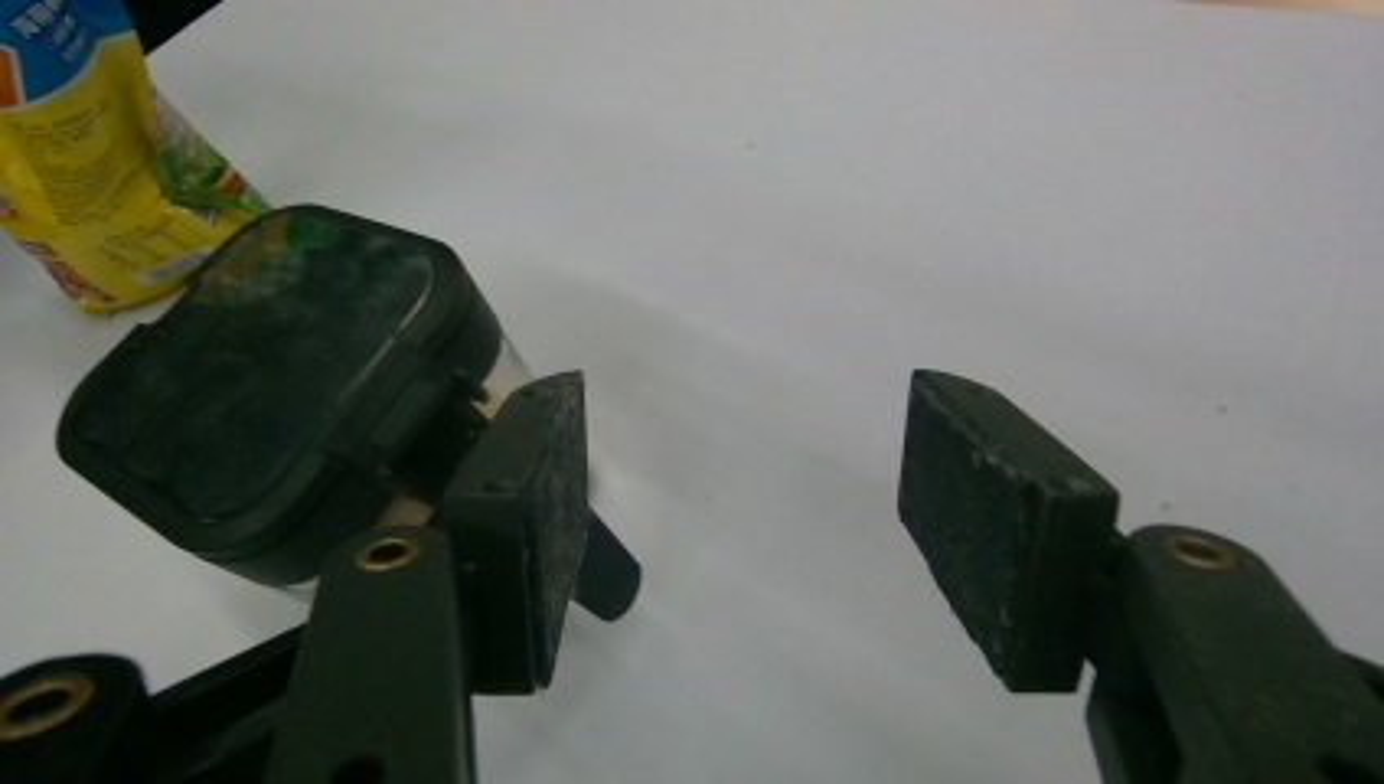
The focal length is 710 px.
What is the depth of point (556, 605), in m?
0.079
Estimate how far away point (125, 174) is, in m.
0.263
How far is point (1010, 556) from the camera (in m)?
0.074
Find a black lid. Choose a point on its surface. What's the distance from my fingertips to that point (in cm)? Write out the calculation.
Where the fingertips would meet: pixel (747, 432), depth ≈ 11.2 cm
Black lid: pixel (256, 400), depth ≈ 12.9 cm
Forward = object depth − fingertip depth = 12.9 − 11.2 = 1.7 cm
Right of the fingertips ≈ -8.8 cm
Down from the fingertips ≈ -0.5 cm
Straight-line distance = √(forward² + right² + down²) = √(1.7² + (-8.8)² + (-0.5)²) = 9.0 cm
